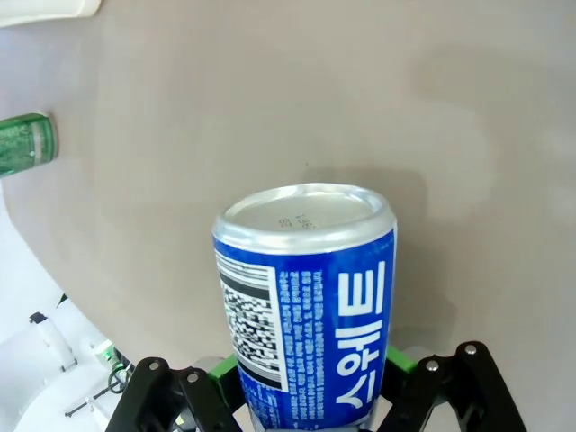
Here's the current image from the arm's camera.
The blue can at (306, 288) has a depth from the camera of 72mm.
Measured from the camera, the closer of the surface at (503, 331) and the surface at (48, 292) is the surface at (503, 331).
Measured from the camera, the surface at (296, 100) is 128mm away.
